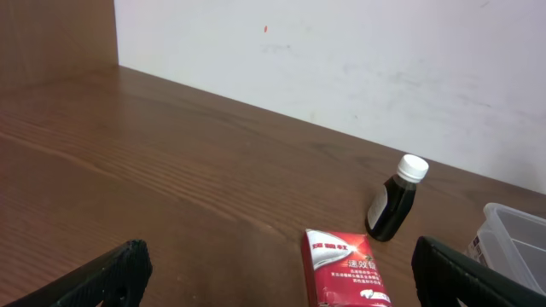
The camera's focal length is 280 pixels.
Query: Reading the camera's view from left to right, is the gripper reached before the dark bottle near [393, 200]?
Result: yes
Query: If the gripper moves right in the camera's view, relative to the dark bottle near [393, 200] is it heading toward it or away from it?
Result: toward it
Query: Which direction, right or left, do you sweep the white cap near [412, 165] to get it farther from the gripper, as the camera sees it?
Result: right
